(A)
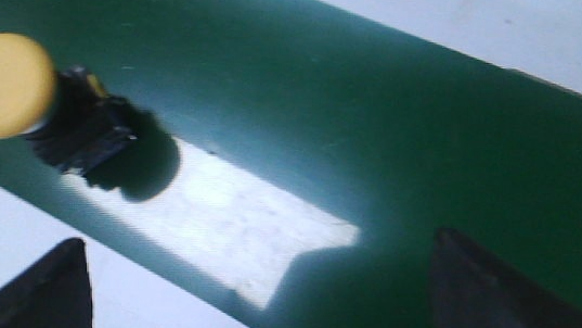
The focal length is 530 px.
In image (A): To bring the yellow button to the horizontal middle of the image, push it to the right.
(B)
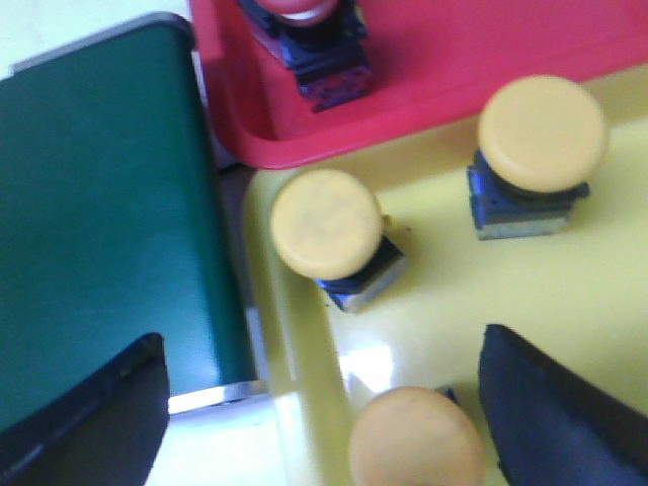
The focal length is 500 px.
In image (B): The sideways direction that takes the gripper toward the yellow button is right.
